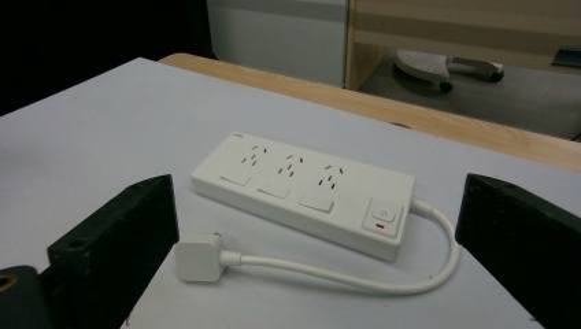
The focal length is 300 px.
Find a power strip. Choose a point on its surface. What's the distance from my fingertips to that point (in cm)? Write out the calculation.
Where the fingertips would meet: at (313, 181), depth ≈ 11.2 cm
Power strip: at (333, 196), depth ≈ 27.4 cm
Forward = object depth - fingertip depth = 27.4 - 11.2 = 16.2 cm
Right of the fingertips ≈ 3.1 cm
Down from the fingertips ≈ 2.3 cm
Total distance = √(forward² + right² + down²) = √(16.2² + 3.1² + 2.3²) = 16.7 cm
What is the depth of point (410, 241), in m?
0.263
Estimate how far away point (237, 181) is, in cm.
29.7
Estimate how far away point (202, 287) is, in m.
0.241
